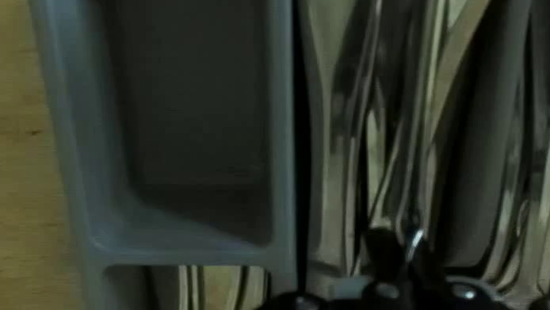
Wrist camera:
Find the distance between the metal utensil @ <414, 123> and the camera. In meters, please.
0.179
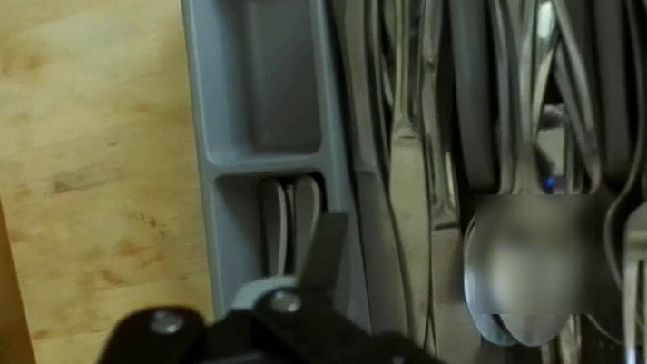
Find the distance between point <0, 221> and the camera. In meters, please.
1.707
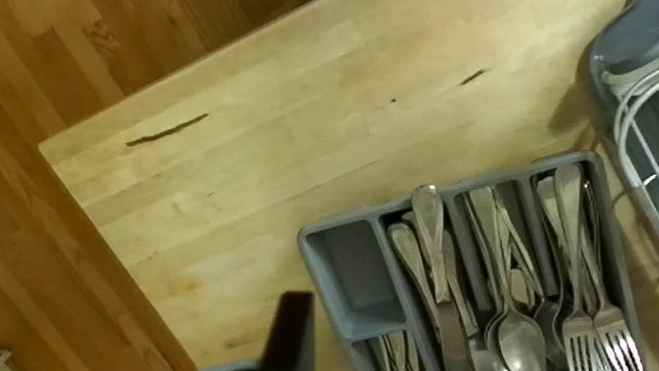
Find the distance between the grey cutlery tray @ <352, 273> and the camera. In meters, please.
0.640
